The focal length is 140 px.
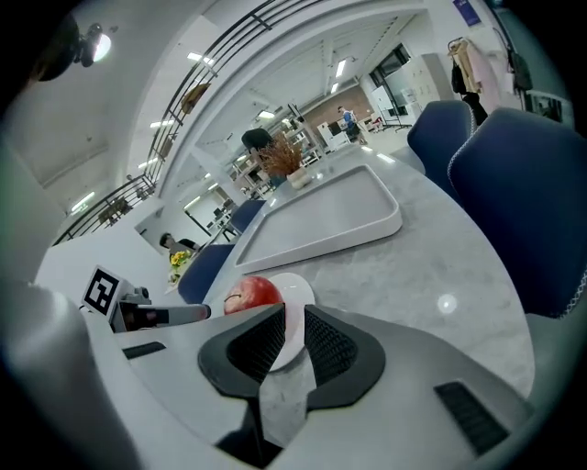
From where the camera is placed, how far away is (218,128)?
2.40 metres

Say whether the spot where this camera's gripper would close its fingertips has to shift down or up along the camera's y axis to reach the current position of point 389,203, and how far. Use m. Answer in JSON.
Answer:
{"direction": "up", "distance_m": 0.106}

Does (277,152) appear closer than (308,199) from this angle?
No

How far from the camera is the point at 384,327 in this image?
63 mm

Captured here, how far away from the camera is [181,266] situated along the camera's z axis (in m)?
0.94

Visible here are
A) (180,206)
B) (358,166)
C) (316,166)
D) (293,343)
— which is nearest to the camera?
(293,343)

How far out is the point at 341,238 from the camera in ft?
0.63

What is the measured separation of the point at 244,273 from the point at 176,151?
3592 millimetres

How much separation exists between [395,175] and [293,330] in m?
0.35

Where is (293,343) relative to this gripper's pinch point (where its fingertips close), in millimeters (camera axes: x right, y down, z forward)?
(5, 68, 29)

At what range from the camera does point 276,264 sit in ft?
0.89

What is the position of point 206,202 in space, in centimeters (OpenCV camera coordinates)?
(-344.3, -136.3, 479.6)

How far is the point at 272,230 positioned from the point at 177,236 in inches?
209.57

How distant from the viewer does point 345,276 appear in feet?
0.57

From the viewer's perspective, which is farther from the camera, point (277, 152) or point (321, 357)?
point (277, 152)

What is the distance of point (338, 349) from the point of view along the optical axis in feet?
0.20

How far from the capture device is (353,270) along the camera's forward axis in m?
0.17

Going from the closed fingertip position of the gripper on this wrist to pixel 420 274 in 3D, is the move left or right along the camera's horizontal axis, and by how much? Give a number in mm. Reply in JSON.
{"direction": "right", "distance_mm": 141}

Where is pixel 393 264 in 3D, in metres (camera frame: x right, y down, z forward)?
(0.117, 0.033, 0.144)

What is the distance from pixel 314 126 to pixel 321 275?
6.50m

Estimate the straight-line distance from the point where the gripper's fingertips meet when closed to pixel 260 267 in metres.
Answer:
0.20

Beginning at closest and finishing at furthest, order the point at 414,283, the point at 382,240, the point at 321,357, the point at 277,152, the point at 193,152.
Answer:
1. the point at 321,357
2. the point at 414,283
3. the point at 382,240
4. the point at 277,152
5. the point at 193,152

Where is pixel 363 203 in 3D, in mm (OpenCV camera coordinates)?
(129, -64, 242)

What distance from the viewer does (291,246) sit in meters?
0.29

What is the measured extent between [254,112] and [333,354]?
4484mm

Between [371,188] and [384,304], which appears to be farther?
[371,188]

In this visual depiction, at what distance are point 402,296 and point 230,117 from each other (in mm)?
3823
